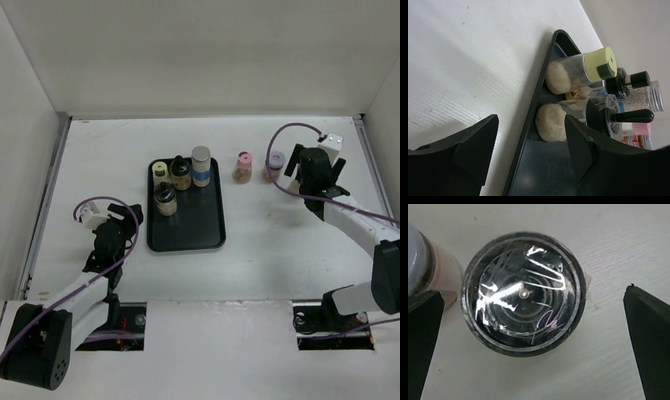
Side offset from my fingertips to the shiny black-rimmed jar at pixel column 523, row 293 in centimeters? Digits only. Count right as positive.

-0.4

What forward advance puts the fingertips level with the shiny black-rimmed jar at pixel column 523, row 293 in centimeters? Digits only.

0.5

